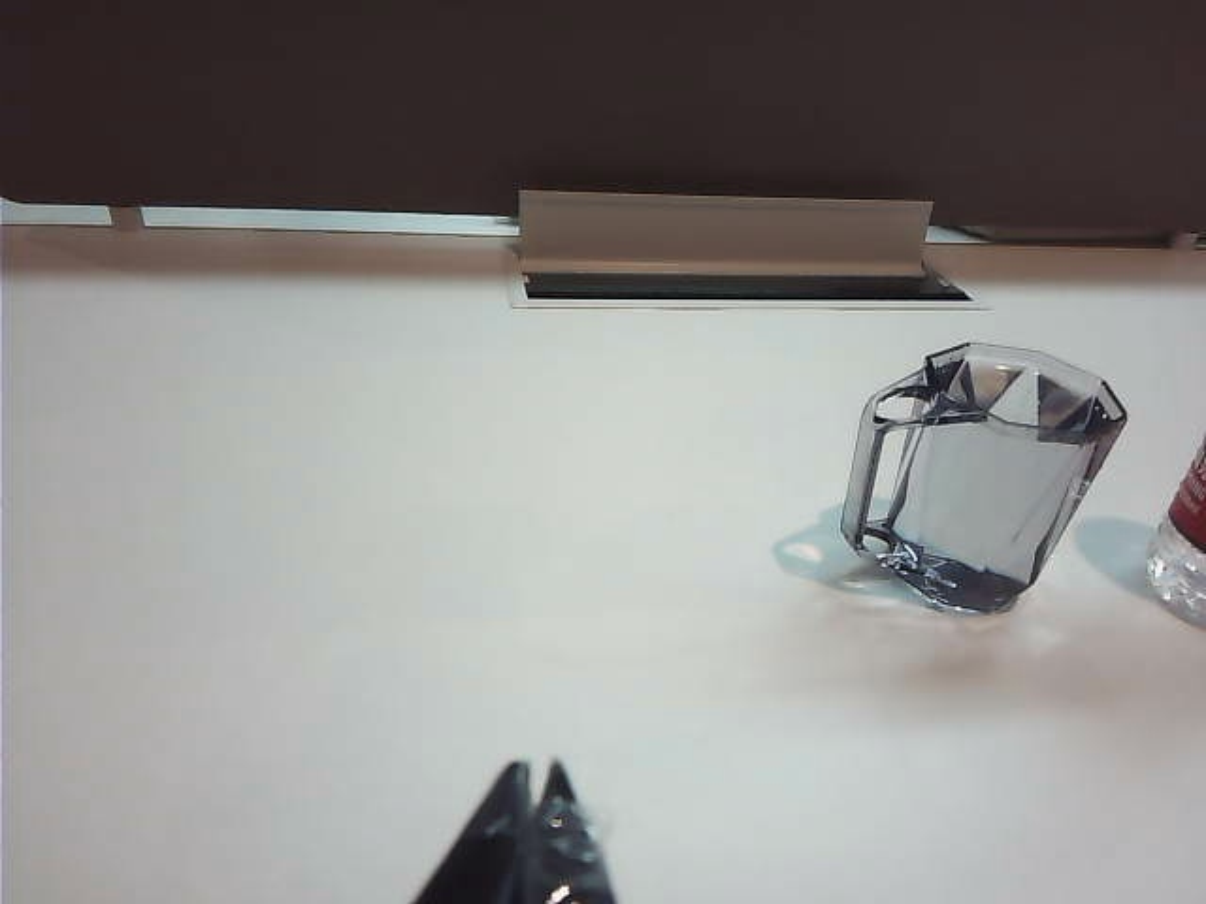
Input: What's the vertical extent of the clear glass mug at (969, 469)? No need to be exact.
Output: It's 4 inches tall.
